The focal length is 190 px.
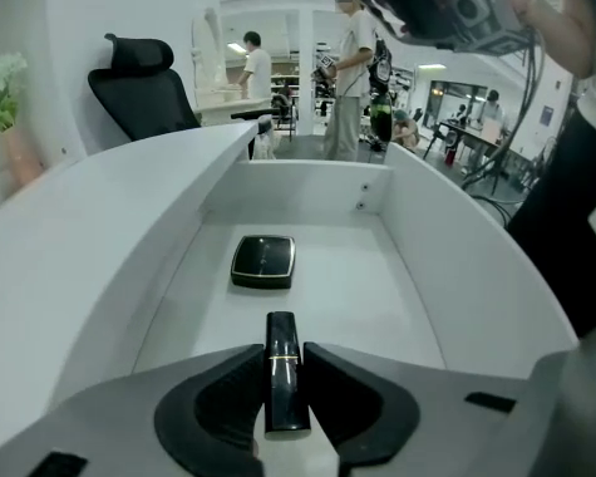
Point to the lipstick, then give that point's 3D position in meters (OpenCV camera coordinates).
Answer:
[284,379], at (-0.007, 0.081, 0.092)

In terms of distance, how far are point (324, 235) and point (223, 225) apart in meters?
0.146

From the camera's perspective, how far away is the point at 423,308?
174mm

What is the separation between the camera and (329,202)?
0.289m

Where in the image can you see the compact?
(262,259)

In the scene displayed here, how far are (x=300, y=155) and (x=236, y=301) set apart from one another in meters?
2.767

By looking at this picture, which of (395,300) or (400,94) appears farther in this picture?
(400,94)

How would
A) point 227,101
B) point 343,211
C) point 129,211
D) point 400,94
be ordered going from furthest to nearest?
point 400,94 > point 227,101 > point 343,211 > point 129,211

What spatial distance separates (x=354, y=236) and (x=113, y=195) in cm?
25.8

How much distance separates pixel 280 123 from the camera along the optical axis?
3.398m

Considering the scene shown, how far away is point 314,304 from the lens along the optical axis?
0.175 meters

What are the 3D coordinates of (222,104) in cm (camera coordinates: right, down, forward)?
(-47.3, -88.6, 105.0)

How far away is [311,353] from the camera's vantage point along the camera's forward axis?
0.305 feet

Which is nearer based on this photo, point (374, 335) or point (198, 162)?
point (198, 162)

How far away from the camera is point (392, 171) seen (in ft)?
0.849

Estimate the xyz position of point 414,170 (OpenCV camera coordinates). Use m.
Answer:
(0.141, -0.084, 0.207)

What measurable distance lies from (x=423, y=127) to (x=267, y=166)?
5493 mm

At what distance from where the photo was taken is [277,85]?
11.732ft

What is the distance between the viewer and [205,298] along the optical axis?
0.566 ft
